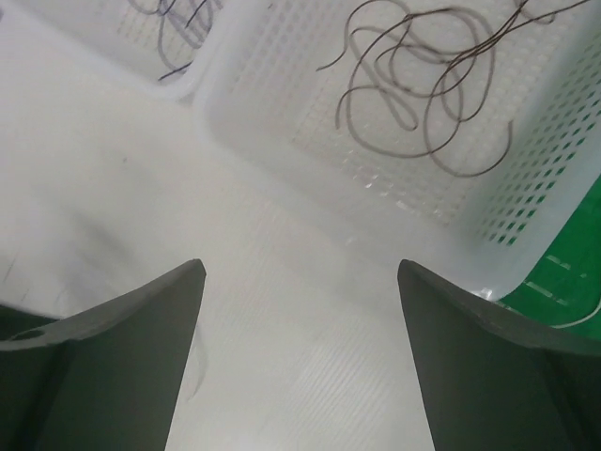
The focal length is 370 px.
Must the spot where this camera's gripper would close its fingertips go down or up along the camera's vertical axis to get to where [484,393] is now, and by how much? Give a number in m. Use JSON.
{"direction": "down", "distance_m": 0.019}

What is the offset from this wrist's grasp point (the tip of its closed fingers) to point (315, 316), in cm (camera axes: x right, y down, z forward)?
(1.5, 6.6, 21.0)

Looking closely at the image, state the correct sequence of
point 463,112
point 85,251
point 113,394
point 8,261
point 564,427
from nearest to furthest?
1. point 564,427
2. point 113,394
3. point 463,112
4. point 85,251
5. point 8,261

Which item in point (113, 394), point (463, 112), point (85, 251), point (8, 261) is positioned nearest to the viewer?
point (113, 394)

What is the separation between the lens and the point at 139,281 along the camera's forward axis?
416mm

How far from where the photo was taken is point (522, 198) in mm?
254

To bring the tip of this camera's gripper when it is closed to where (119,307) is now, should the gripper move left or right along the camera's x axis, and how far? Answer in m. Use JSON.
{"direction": "left", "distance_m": 0.046}

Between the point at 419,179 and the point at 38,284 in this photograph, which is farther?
the point at 38,284

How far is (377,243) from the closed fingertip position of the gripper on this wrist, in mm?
112

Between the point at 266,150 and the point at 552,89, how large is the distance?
0.831 feet

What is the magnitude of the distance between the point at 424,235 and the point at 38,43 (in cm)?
54.9

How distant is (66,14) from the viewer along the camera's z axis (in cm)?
47.5

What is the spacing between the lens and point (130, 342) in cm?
8.9

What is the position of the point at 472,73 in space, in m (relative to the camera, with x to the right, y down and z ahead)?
(0.154, -0.141, 0.326)

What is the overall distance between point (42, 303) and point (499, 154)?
53.8 centimetres

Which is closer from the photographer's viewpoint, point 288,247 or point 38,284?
point 288,247

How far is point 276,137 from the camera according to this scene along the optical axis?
1.245ft

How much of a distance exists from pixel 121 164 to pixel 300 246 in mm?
242

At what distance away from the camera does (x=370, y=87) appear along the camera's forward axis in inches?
13.82

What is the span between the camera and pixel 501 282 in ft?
0.738

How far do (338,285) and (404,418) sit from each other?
0.439ft

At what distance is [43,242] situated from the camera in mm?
460

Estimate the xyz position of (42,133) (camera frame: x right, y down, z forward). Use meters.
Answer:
(-0.337, -0.126, 0.472)

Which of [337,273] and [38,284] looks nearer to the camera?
[337,273]

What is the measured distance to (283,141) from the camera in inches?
14.85

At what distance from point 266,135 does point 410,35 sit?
0.167 m

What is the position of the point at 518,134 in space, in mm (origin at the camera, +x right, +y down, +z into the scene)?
(185, -82, 310)
